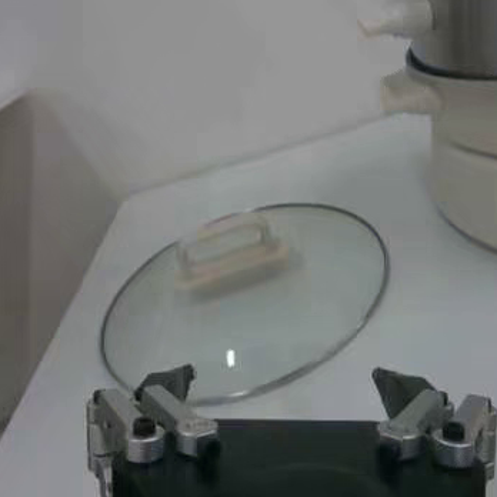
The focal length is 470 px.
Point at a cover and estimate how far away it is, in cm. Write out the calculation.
Pixel: (244, 299)
Endpoints: (108, 372), (379, 236)
Size in pixels = √((379 - 108)² + (372 - 236)²) = 303 px
Actual size ≈ 27.3 cm
Distance = focal length × actual size / size in pixels = 470 × 27.3 / 303 = 42.3 cm
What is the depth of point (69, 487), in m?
0.316
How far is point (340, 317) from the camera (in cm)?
37.3
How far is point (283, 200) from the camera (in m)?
0.573
